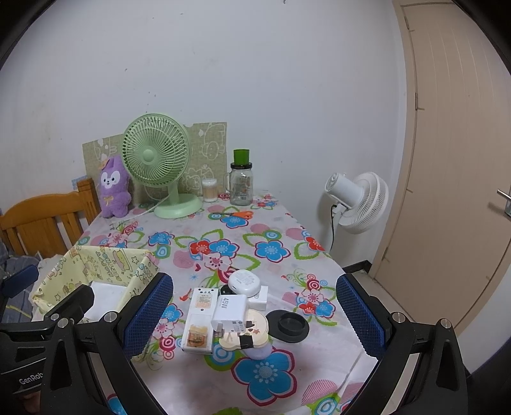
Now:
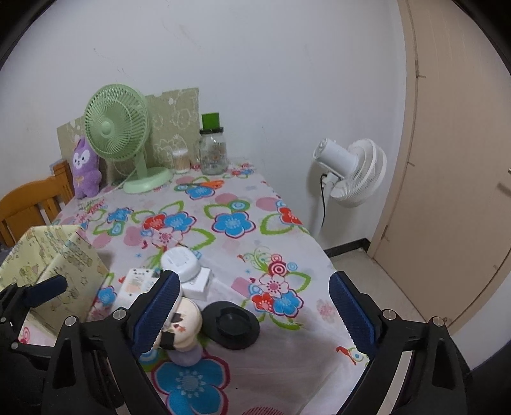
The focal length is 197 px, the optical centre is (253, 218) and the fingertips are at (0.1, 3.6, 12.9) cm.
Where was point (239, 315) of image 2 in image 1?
[294, 319]
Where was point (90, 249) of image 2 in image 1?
[156, 271]
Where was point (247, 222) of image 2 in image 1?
[282, 249]
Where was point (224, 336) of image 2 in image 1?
[286, 334]
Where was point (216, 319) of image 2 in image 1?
[277, 323]
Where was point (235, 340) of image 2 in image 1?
[295, 336]
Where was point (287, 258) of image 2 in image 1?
[318, 276]
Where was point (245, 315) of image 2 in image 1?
[299, 317]
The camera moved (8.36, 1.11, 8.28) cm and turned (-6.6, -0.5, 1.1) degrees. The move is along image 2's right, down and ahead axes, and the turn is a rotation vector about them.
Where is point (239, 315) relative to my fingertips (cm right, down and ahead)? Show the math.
Same point in image 1: (294, 319)
Lens distortion: too large to triangulate
Depth by eye ≈ 20.0 cm
Right of the camera ≈ -1.6 cm
Down from the camera ≈ 10.8 cm
Offset = (right, down, depth) - fingertips = (-1.6, 10.8, 20.0) - (0.1, 3.6, 12.9) = (-1.7, 7.2, 7.1) cm
Would closing now pinch that exact spot? no
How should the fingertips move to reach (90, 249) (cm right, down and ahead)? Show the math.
Same point in image 1: (156, 271)
Lens distortion: too large to triangulate
Depth by eye ≈ 21.0 cm
Right of the camera ≈ -23.8 cm
Down from the camera ≈ 4.5 cm
Offset = (right, down, depth) - fingertips = (-23.8, 4.5, 21.0) - (0.1, 3.6, 12.9) = (-23.9, 0.9, 8.1) cm
Would closing now pinch that exact spot? no
